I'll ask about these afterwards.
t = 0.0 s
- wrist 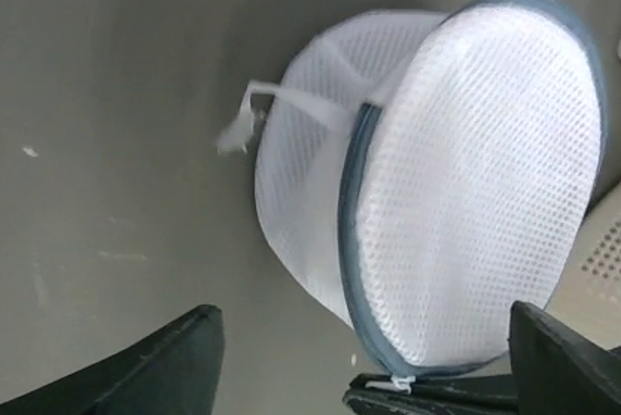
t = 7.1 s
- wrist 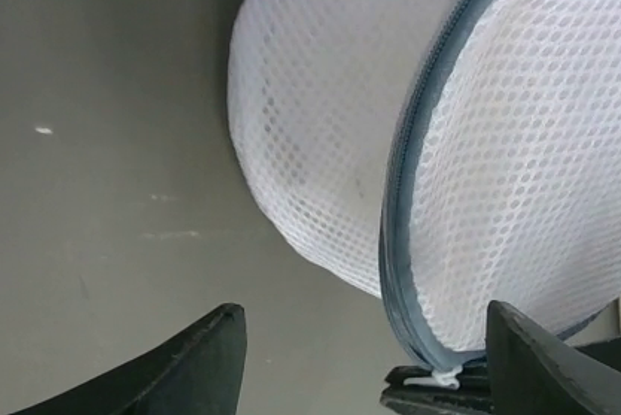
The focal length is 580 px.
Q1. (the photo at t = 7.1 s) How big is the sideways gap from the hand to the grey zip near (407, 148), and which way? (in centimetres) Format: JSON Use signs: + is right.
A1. {"right_cm": 1.0}

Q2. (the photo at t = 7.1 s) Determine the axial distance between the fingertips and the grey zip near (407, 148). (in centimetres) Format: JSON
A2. {"estimate_cm": 2.5}

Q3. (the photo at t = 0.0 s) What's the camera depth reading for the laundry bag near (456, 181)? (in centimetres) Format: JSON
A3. {"estimate_cm": 23.5}

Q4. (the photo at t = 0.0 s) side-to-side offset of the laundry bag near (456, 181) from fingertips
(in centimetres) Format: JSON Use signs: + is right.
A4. {"right_cm": 3.7}

